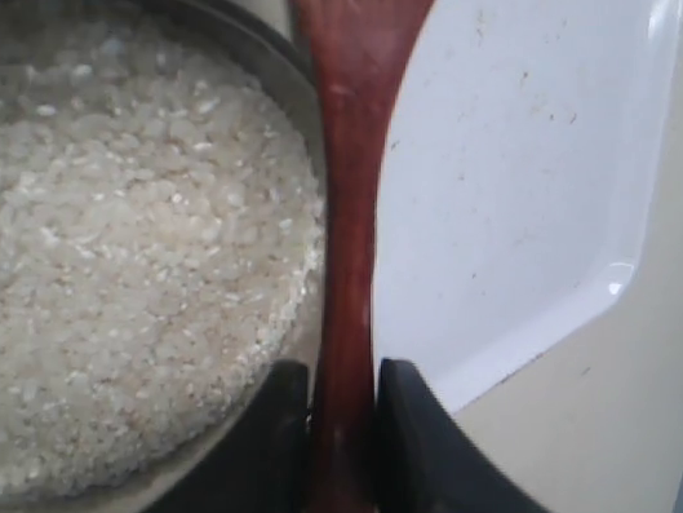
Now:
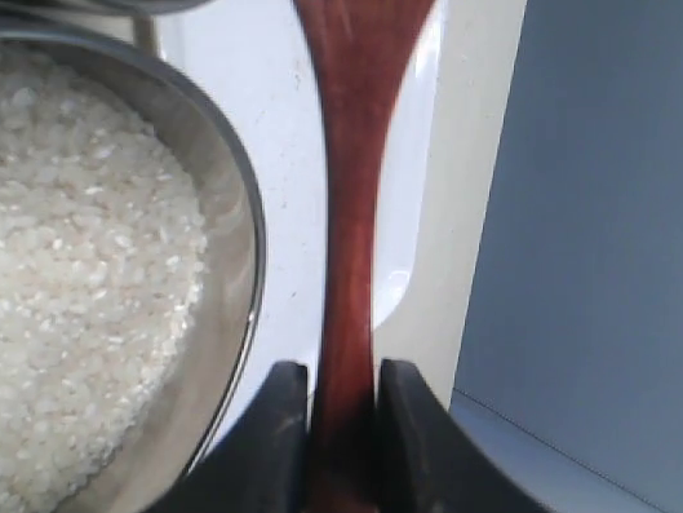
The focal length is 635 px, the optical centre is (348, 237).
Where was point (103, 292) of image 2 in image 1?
[217, 249]
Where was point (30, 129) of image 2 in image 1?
[131, 81]
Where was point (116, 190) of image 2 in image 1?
[226, 146]
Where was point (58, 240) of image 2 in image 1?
[178, 195]
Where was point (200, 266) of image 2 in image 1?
[318, 232]
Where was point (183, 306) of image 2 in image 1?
[302, 272]
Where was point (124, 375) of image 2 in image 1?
[241, 333]
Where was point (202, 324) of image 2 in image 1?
[320, 293]
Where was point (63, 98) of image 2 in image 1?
[159, 49]
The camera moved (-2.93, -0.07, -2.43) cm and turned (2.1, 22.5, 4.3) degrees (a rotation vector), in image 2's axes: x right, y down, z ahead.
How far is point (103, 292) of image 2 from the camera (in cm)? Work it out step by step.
In image 1: (217, 249)
Lens distortion: small
Without the rotation = (217, 249) rotated by (-2.1, -22.5, -4.3) degrees = (-81, 299)
Shift in x = -81 − 103 = -184 px
Pixels from centre = -81 − 348 = -429 px
Depth = (focal length × move right − pixels from centre × move ahead) / shift = (635 × (-2.93) − (-429) × (-2.43)) / (-184) = (-1860.55 − 1042.47) / (-184) = -2903.02 / (-184) = 15.8 cm
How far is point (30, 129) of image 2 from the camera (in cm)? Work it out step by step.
In image 1: (131, 81)
Lens distortion: small
Without the rotation = (131, 81) rotated by (-2.1, -22.5, -4.3) degrees = (-222, 100)
Shift in x = -222 − 30 = -252 px
Pixels from centre = -222 − 348 = -570 px
Depth = (focal length × move right − pixels from centre × move ahead) / shift = (635 × (-2.93) − (-570) × (-2.43)) / (-252) = (-1860.55 − 1385.1) / (-252) = -3245.65 / (-252) = 12.9 cm
